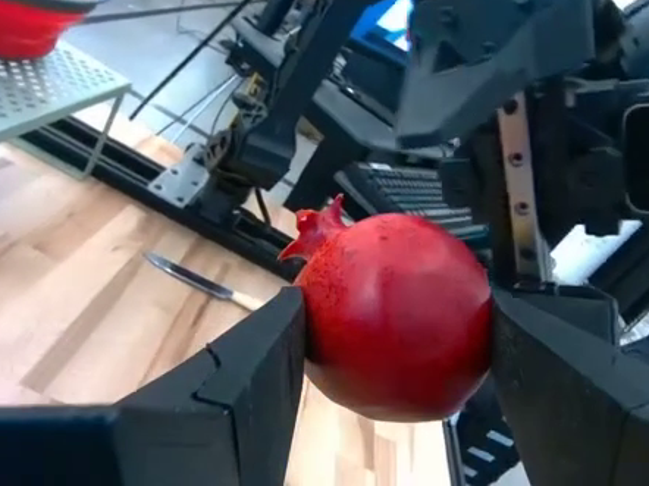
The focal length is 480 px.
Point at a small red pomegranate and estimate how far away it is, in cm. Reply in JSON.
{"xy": [392, 281], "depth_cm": 9.6}
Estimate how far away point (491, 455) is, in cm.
73.2
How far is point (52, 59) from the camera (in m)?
0.445
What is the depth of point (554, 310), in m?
0.180
